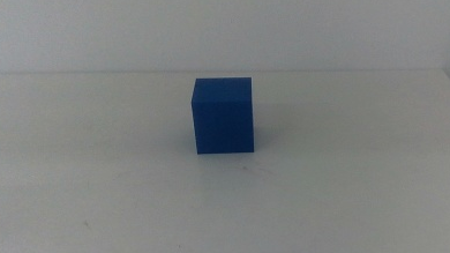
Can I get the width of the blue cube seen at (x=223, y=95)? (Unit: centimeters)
The width across the blue cube seen at (x=223, y=95) works out to 5.0 cm.

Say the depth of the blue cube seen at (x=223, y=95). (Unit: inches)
The depth of the blue cube seen at (x=223, y=95) is 17.8 in.

